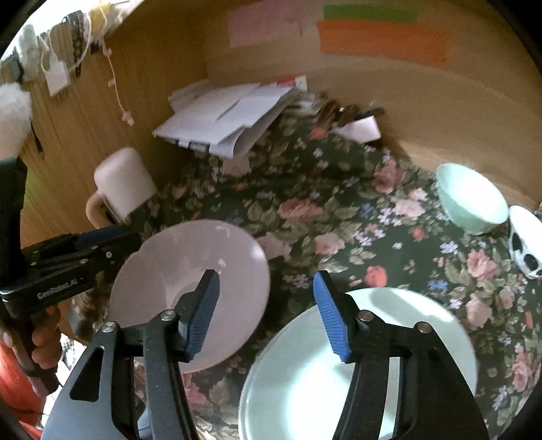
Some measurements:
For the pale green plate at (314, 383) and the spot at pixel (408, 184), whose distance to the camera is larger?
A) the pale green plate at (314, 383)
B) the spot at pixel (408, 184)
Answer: B)
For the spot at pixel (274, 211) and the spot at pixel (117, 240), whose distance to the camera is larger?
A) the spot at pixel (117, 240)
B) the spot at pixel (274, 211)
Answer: B)
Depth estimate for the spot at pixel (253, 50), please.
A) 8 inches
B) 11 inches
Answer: B)
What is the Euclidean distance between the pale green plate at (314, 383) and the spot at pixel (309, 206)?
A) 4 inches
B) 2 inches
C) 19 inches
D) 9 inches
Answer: D)
